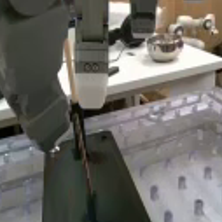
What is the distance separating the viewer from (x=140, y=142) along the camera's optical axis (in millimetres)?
257

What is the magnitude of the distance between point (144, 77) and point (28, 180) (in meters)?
0.44

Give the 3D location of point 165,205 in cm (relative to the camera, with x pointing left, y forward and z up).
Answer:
(-4.1, 18.3, -5.3)

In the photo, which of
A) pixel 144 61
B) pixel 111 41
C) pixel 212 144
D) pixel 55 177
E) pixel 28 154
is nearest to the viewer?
pixel 55 177

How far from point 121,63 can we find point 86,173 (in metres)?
0.61

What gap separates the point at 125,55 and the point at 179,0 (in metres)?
2.00

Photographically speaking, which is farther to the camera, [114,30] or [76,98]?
[114,30]

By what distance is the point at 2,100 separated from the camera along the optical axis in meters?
0.60

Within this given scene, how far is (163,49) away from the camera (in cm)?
69.9

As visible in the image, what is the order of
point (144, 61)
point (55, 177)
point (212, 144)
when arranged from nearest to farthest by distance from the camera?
point (55, 177) < point (212, 144) < point (144, 61)

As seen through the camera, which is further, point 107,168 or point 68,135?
point 68,135

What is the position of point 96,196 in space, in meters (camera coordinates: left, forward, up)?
(0.010, 0.186, -0.048)

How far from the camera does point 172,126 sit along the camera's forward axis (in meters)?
0.28

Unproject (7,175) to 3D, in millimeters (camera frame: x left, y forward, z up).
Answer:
(98, 241, -46)

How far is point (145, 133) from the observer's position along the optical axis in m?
0.27

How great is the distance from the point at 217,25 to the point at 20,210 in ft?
9.97

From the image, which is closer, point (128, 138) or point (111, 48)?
point (128, 138)

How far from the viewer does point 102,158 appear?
225 mm

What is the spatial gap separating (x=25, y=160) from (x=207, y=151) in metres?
0.18

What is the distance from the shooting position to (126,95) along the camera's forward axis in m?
0.64

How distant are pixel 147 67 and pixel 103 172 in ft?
1.69

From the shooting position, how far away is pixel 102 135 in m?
0.26

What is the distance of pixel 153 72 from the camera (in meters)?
0.65
